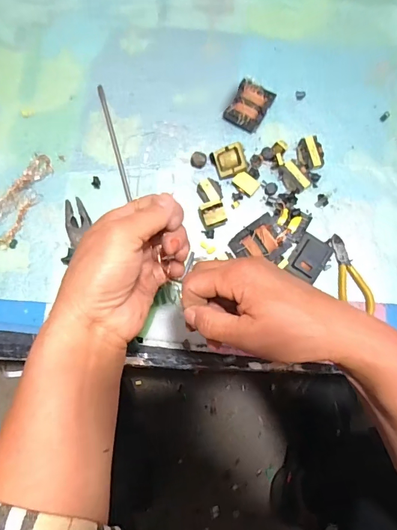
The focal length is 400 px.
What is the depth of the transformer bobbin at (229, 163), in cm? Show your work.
Endpoints: (212, 162), (243, 148)
True size ≈ 4.3 cm
Size in the image = √((243 - 212)² + (162 - 148)²) = 34 px
Distance from the camera = focal length × true size / size in the image = 400 × 4.3 / 34 = 50.6 cm
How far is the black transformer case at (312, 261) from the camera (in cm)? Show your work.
Endpoints: (320, 240), (298, 277)
True size ≈ 5.2 cm
Size in the image = √((320 - 298)² + (277 - 240)²) = 43 px
Distance from the camera = focal length × true size / size in the image = 400 × 5.2 / 43 = 48.4 cm
